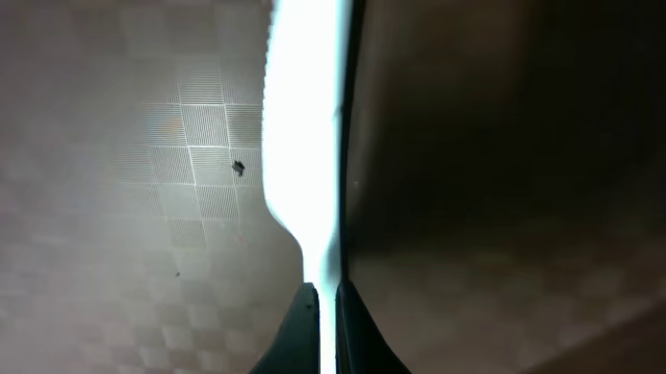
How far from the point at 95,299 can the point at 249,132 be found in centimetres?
9.5

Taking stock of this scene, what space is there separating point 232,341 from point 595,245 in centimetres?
13.4

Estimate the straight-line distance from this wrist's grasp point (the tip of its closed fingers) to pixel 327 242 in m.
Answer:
0.021

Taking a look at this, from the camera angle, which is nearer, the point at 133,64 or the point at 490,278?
the point at 133,64

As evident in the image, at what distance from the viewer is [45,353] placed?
145mm

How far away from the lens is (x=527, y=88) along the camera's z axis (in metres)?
0.088

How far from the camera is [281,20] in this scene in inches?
3.32

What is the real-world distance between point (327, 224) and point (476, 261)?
0.051 m

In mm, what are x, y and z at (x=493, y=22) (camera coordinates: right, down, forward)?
(40, -40, 82)

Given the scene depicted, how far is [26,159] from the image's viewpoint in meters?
0.106

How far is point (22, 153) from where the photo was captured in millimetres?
105

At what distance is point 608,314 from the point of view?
0.386 ft

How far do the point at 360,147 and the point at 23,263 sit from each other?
0.431ft

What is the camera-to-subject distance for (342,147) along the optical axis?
97mm

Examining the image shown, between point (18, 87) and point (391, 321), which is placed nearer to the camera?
point (18, 87)

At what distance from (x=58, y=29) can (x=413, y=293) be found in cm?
13.2

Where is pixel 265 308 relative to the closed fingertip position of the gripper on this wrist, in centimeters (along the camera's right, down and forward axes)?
(-2.4, 1.1, 3.1)

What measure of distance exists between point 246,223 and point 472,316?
0.087 m

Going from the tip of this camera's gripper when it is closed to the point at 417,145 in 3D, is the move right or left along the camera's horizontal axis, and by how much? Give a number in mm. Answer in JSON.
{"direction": "right", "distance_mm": 25}

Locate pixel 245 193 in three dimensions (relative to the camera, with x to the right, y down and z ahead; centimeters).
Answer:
(-2.7, 0.3, 10.6)

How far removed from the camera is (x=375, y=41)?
8.5 cm

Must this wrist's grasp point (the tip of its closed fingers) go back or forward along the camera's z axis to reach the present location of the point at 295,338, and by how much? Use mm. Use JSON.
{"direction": "back", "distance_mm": 27}

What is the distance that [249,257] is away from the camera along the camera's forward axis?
0.382ft

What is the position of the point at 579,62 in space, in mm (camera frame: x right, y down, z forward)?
(63, -31, 85)
